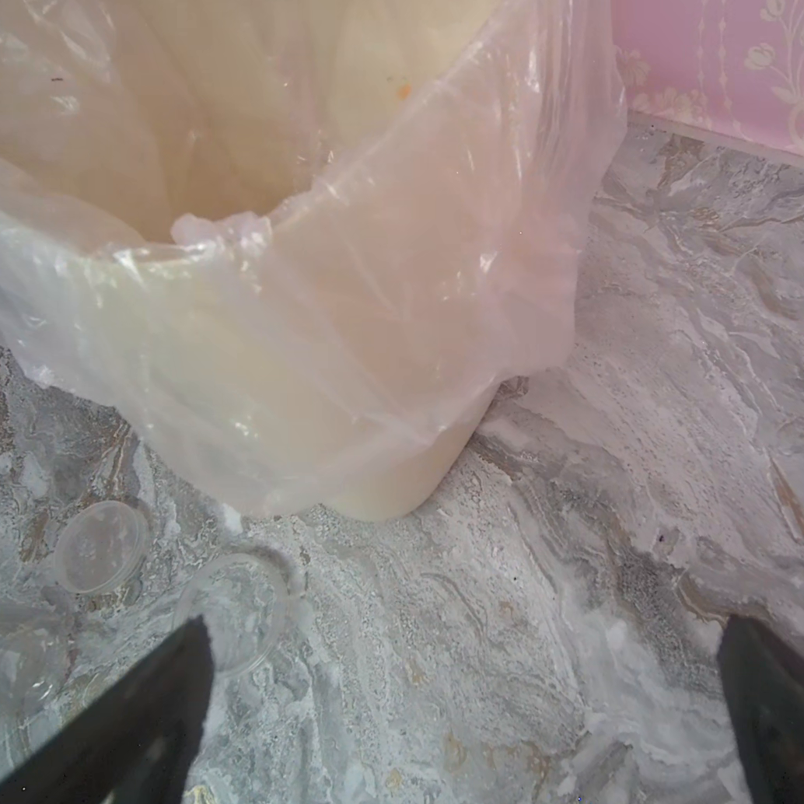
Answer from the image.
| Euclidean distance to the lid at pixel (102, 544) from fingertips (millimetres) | 360 |
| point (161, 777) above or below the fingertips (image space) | below |
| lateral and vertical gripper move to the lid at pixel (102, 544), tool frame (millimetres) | left 245; down 176 |
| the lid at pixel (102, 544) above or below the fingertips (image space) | above |
